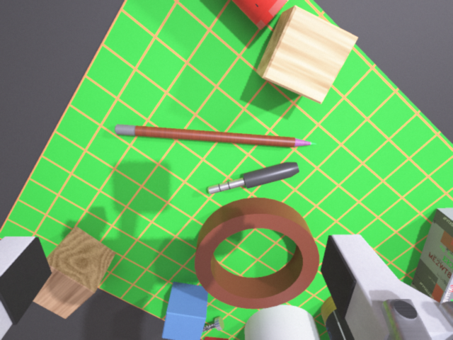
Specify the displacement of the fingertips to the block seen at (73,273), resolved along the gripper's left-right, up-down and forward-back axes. You'd move 10.1 cm left, 9.9 cm down and 8.6 cm forward.
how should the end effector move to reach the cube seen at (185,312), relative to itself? About 2.0 cm left, 15.3 cm down and 9.0 cm forward.
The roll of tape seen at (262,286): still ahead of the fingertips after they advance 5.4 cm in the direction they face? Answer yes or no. Yes
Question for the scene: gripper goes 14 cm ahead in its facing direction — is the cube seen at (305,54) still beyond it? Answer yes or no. No
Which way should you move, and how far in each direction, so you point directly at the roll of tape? 5.0 cm right and 14.5 cm down should do it.
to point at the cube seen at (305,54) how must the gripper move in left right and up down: 5.7 cm right and 5.4 cm up.
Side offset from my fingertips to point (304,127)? 7.4 cm right, approximately.
